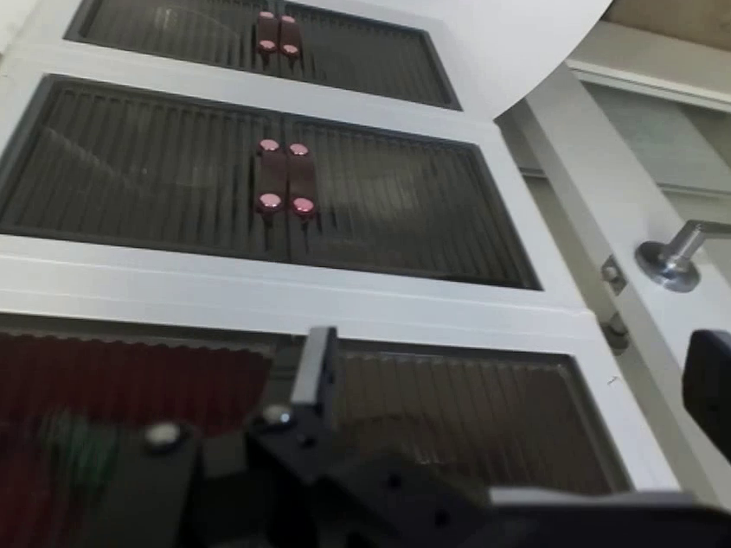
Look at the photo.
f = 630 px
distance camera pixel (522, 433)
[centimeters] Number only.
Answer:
37.7
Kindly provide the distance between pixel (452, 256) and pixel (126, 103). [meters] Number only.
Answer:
0.299
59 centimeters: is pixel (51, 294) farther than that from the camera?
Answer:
no
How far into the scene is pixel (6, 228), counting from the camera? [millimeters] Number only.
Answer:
392
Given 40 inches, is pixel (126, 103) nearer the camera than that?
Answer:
yes
